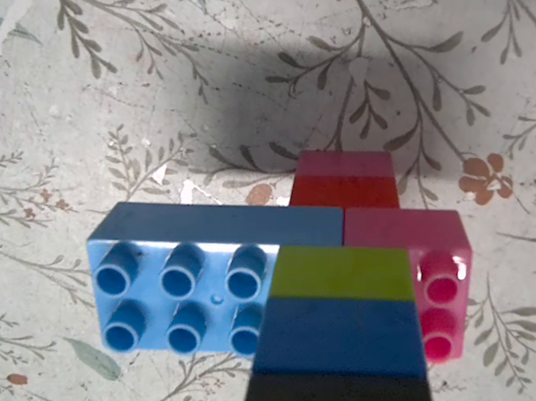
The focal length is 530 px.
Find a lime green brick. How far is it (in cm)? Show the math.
Location: (315, 270)
Edges: (274, 271), (410, 275)
Size in the image = sqrt((410 - 274)**2 + (275 - 271)**2) = 136 px
Physical size ~ 3.1 cm
Depth = focal length * physical size / size in the image = 530 * 3.1 / 136 = 12.1 cm
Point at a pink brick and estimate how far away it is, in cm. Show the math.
Location: (321, 161)
Edges: (297, 164), (391, 164)
Size in the image = 391 - 297 = 94 px
Physical size ~ 3.1 cm
Depth = focal length * physical size / size in the image = 530 * 3.1 / 94 = 17.5 cm
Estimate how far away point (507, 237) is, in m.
0.194
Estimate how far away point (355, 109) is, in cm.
18.0
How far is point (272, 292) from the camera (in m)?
0.113
